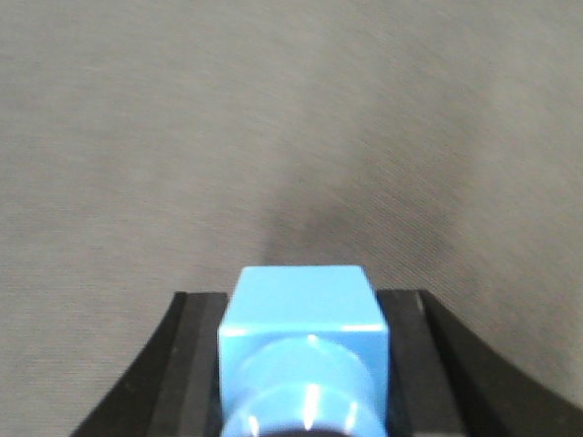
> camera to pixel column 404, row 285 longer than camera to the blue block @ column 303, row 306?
yes
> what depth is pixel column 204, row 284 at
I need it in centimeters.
23.3cm
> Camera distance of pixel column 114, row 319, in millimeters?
232mm
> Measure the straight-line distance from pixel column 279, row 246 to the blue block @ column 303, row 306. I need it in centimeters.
14.0cm
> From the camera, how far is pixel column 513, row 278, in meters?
0.225m
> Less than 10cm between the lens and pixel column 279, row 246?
no
